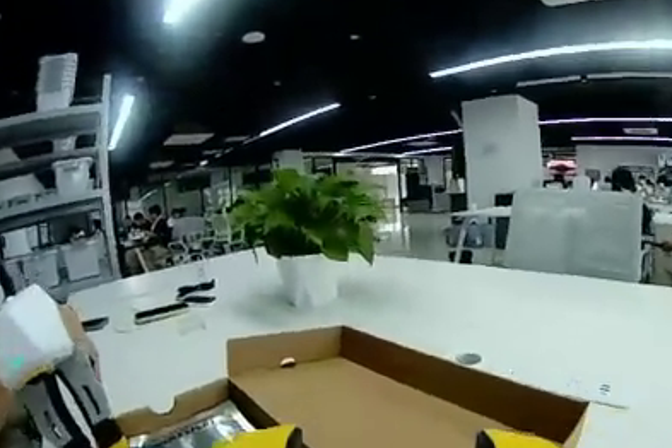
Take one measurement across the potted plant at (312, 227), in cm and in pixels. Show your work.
Actual span ~ 25.8 cm
Edges: (274, 256), (364, 189)
Span in pixels = sqrt((364 - 274)**2 + (256 - 189)**2) = 112 px
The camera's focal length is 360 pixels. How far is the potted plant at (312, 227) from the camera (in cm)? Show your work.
Depth = focal length * actual span / span in pixels = 360 * 25.8 / 112 = 82.9 cm
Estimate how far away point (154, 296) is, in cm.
103.4
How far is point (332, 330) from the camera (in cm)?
43.5
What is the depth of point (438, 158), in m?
5.277
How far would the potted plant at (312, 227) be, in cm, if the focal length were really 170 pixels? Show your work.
Depth = focal length * actual span / span in pixels = 170 * 25.8 / 112 = 39.2 cm
